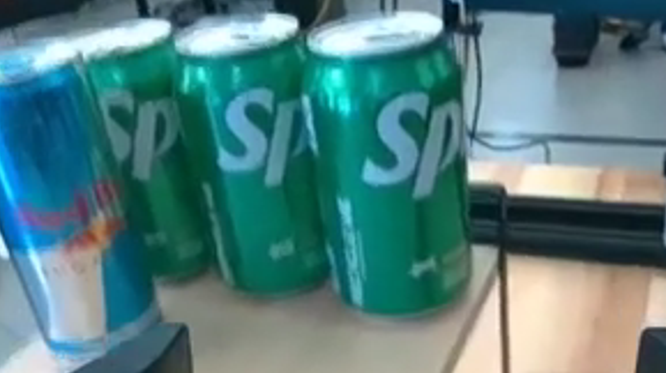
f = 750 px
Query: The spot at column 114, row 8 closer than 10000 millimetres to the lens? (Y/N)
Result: Y.
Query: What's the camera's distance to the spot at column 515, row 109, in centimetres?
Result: 314.0 centimetres.
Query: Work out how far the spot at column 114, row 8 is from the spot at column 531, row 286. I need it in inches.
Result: 186.6 inches.
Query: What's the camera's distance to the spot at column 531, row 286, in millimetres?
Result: 589 millimetres.
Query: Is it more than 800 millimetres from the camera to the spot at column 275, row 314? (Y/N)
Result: N.
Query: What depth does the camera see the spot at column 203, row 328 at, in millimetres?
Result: 343 millimetres.
